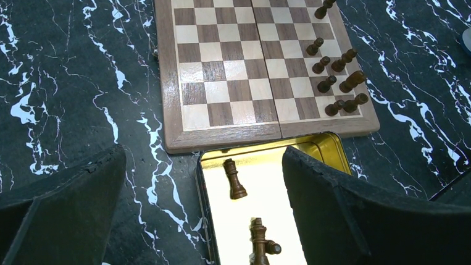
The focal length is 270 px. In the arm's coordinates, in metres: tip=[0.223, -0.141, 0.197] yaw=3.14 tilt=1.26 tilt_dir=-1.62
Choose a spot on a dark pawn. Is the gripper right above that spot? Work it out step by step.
Dark pawn: pixel (318, 67)
Going straight down, the gripper lands at: (184, 190)
Offset right in the picture ≈ 0.177 m
Offset up in the picture ≈ 0.162 m
Picture right, in the arm's axes = (cos(yaw), sin(yaw)) = (cos(3.14), sin(3.14)) = (-1.000, 0.002)
Picture up, in the arm's axes = (-sin(yaw), cos(yaw)) = (-0.002, -1.000)
Move = offset right × picture right + offset up × picture up = 0.177 × (-1.000, 0.002) + 0.162 × (-0.002, -1.000) = (-0.177, -0.162) m
Target = tip + move = (0.223, -0.141) + (-0.177, -0.162) = (0.046, -0.303) m
Distance to move = √((-0.177)² + (-0.162)²) = 0.240 m
Lined up (within 0.02 m)? 0.240 ≥ 0.02, so no
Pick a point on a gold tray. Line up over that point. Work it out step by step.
Gold tray: pixel (229, 214)
Going straight down, the gripper lands at: (184, 190)
Offset right in the picture ≈ 0.053 m
Offset up in the picture ≈ -0.027 m
Picture right, in the arm's axes = (cos(yaw), sin(yaw)) = (cos(3.14), sin(3.14)) = (-1.000, 0.002)
Picture up, in the arm's axes = (-sin(yaw), cos(yaw)) = (-0.002, -1.000)
Move = offset right × picture right + offset up × picture up = 0.053 × (-1.000, 0.002) + (-0.027) × (-0.002, -1.000) = (-0.053, 0.027) m
Target = tip + move = (0.223, -0.141) + (-0.053, 0.027) = (0.170, -0.114) m
Distance to move = √((-0.053)² + 0.027²) = 0.059 m
Already lined up (within 0.02 m)? 0.059 ≥ 0.02, so no
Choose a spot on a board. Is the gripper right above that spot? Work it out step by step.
Board: pixel (238, 25)
Going straight down, the gripper lands at: (184, 190)
Offset right in the picture ≈ 0.069 m
Offset up in the picture ≈ 0.229 m
Picture right, in the arm's axes = (cos(yaw), sin(yaw)) = (cos(3.14), sin(3.14)) = (-1.000, 0.002)
Picture up, in the arm's axes = (-sin(yaw), cos(yaw)) = (-0.002, -1.000)
Move = offset right × picture right + offset up × picture up = 0.069 × (-1.000, 0.002) + 0.229 × (-0.002, -1.000) = (-0.069, -0.229) m
Target = tip + move = (0.223, -0.141) + (-0.069, -0.229) = (0.154, -0.370) m
Distance to move = √((-0.069)² + (-0.229)²) = 0.239 m
Lined up (within 0.02 m)? 0.239 ≥ 0.02, so no
